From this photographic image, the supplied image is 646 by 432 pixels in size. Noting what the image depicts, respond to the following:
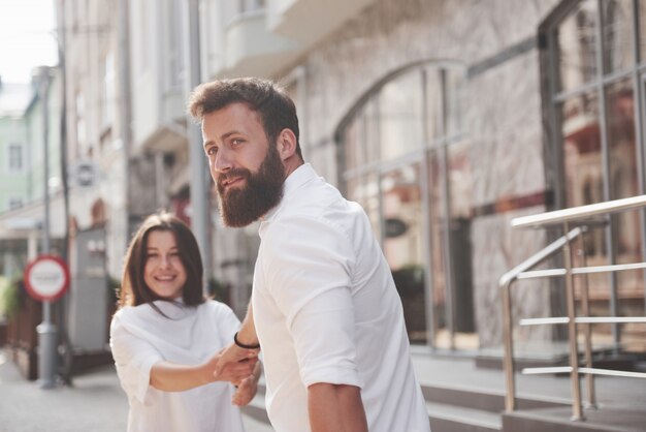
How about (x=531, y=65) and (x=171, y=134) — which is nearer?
(x=531, y=65)

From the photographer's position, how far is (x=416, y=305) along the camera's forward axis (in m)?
14.5

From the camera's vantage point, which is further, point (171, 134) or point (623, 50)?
point (171, 134)

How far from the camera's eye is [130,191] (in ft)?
89.7

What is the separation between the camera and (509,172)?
1152cm

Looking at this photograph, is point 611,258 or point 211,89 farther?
point 611,258

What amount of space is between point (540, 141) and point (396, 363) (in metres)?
8.83

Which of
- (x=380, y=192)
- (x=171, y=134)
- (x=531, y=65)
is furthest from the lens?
(x=171, y=134)

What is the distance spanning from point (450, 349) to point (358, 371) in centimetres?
1141

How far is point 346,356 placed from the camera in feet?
7.08

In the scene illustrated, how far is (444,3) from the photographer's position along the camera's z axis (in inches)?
514

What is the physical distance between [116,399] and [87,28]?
22018mm

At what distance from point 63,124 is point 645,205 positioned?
46.0ft

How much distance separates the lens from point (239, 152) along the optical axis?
7.95ft

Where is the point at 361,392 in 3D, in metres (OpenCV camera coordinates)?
(0.08, 0.38, 2.37)

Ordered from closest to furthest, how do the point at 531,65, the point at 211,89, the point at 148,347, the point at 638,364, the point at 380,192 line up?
the point at 211,89 < the point at 148,347 < the point at 638,364 < the point at 531,65 < the point at 380,192

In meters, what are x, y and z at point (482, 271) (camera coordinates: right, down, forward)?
(1.73, 0.60, 12.00)

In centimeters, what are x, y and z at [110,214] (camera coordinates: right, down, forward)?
(-576, -4, 3003)

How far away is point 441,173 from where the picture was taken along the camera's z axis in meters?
13.8

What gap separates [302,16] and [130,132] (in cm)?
1299

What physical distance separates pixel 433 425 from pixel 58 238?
66.5 feet

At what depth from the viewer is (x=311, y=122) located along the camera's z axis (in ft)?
57.2

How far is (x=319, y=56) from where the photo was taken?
16906mm
